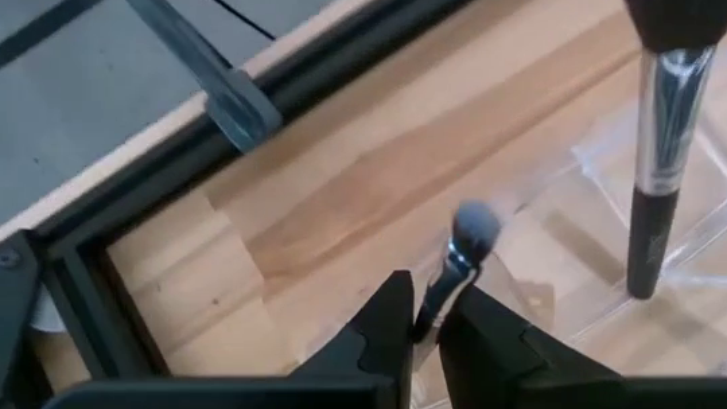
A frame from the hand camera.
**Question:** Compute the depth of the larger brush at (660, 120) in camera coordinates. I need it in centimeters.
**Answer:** 10.9

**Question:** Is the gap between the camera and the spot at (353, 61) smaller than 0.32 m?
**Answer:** yep

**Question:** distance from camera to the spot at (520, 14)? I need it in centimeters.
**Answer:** 20.4

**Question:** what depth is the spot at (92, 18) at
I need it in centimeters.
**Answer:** 115.5

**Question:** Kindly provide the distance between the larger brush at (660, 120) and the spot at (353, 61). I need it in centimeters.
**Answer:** 12.9

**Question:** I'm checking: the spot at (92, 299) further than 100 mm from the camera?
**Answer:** yep

